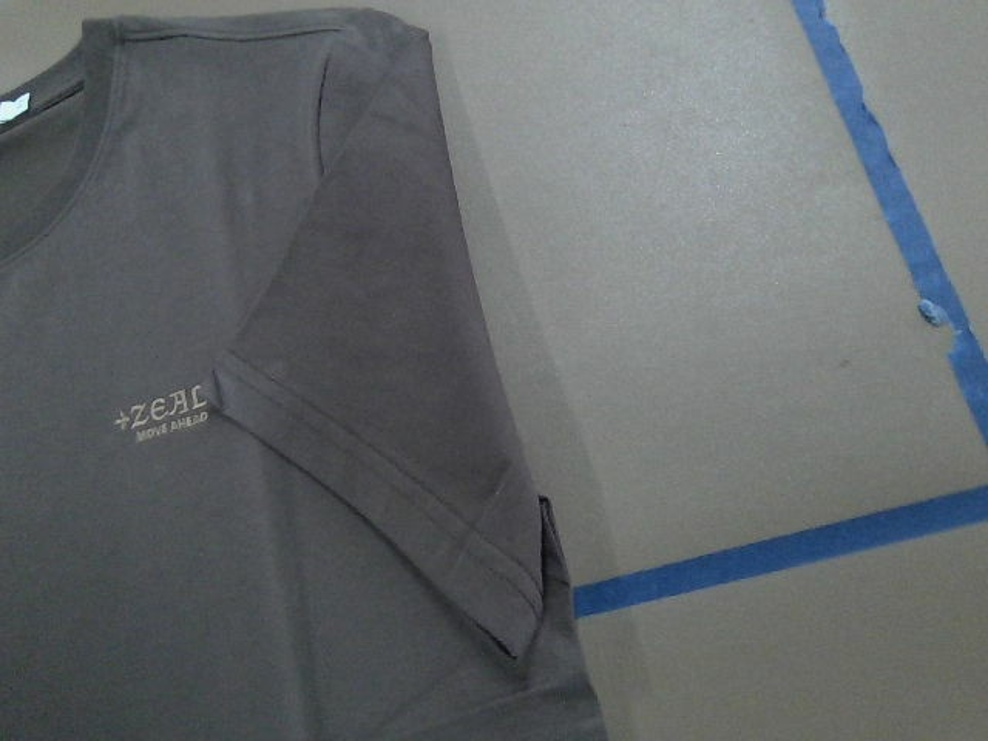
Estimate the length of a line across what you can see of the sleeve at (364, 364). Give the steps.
Real span ≈ 11.7 cm
Endpoints: (212, 401), (487, 335)
Span in the image = sqrt((487 - 212)^2 + (401 - 335)^2) = 283 px
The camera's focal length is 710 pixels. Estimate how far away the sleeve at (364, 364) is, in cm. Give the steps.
Depth = focal length * real span / span in the image = 710 * 11.7 / 283 = 29.4 cm
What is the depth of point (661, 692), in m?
0.23
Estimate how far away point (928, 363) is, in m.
0.23
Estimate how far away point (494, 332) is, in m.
0.27
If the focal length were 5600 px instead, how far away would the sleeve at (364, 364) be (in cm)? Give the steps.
Depth = focal length * real span / span in the image = 5600 * 11.7 / 283 = 231.5 cm
